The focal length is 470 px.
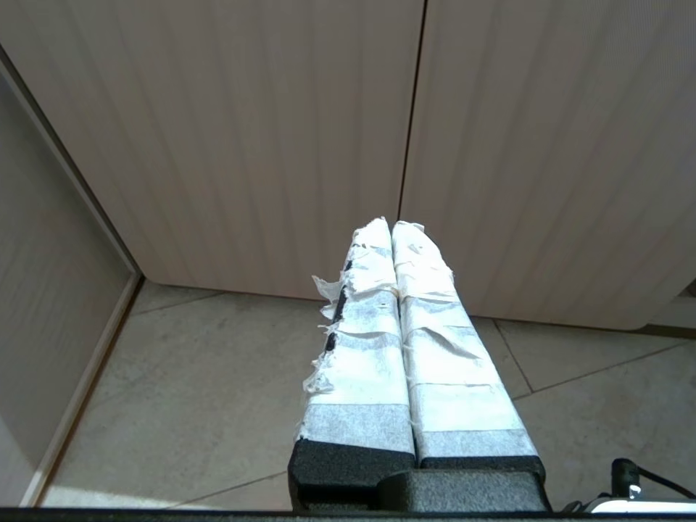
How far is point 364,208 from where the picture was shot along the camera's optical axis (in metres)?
0.622

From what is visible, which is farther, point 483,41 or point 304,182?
point 304,182

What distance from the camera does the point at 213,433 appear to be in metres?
0.740

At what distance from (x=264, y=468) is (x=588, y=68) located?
2.165 feet

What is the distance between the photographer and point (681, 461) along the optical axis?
713mm

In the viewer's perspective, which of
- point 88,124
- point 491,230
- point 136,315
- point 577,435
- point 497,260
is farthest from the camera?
point 136,315

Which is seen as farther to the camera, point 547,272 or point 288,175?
point 547,272

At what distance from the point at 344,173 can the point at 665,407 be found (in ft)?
2.158

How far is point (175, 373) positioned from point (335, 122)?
0.526 m

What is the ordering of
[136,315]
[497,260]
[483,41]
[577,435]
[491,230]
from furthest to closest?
[136,315] > [577,435] > [497,260] > [491,230] > [483,41]

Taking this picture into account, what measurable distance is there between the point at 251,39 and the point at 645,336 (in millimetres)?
817

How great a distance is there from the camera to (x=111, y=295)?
819mm

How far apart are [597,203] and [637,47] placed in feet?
0.658

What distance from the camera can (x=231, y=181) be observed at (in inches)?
23.92

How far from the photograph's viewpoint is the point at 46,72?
504 millimetres

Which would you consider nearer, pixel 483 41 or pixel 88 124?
pixel 483 41

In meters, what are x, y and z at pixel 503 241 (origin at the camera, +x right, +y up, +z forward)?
(0.213, 0.026, 0.645)

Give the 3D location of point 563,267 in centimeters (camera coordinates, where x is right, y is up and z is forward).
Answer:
(31.0, -1.0, 67.5)

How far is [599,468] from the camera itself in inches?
27.87

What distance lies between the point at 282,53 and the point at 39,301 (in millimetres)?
482

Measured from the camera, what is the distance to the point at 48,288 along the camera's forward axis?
0.664m

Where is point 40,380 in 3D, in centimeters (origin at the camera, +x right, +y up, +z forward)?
(-43.6, -17.1, 66.9)

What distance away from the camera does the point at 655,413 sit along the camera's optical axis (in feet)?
2.489
